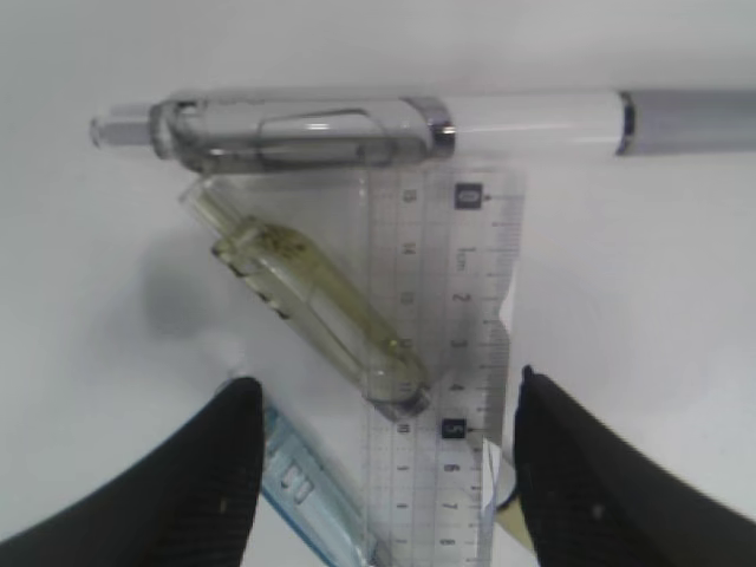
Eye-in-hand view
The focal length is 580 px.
> Seen from my wrist camera, is the ruler above or below my line, and how far?
0.039m up.
> Could you tell me how far to the left or right the ruler is from the fingers?
0.011m right.
